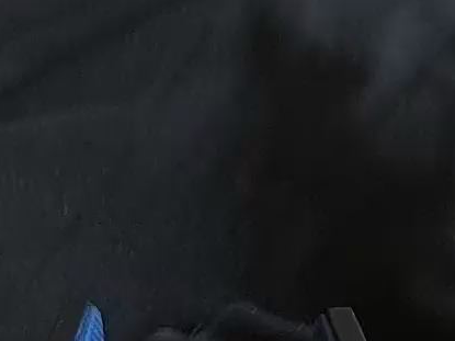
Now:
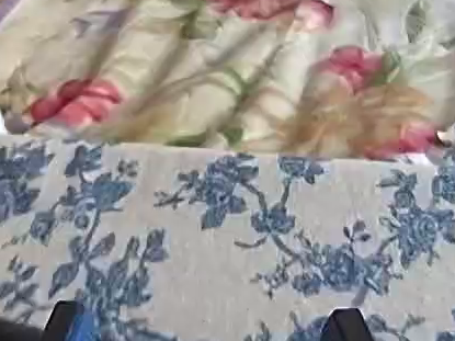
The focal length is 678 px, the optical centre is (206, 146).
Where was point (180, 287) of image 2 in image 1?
out of view
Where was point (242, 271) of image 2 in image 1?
out of view
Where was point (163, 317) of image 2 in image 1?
out of view
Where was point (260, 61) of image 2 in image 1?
out of view
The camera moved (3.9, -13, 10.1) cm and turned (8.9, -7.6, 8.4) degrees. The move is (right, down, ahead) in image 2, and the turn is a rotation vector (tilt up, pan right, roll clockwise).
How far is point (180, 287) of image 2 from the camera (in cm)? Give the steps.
Match in image 1: out of view, so can't triangulate
Estimated depth ≈ 25.7 cm
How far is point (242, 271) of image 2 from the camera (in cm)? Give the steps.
Match in image 1: out of view, so can't triangulate
Estimated depth ≈ 25.9 cm
